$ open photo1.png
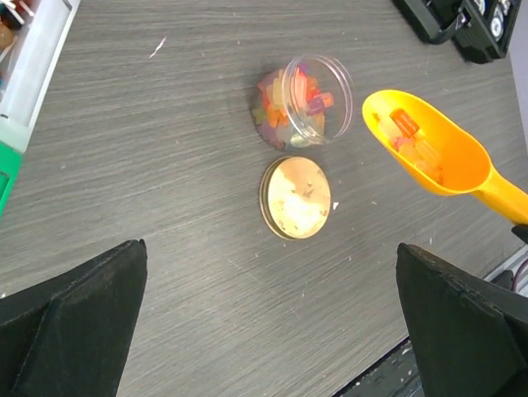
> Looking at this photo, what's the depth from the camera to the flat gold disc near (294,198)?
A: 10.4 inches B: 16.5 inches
B
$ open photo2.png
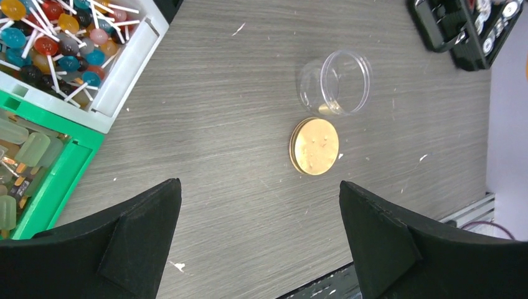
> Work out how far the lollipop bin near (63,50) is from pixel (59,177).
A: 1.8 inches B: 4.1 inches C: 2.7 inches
B
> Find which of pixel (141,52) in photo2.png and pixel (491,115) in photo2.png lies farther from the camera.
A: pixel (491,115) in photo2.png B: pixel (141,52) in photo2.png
A
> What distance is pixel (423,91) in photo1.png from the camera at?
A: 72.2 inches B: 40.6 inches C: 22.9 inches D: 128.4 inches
C
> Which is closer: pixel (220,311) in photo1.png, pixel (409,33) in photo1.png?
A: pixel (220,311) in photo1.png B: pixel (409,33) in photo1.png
A
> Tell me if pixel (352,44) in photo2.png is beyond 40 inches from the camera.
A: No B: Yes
A
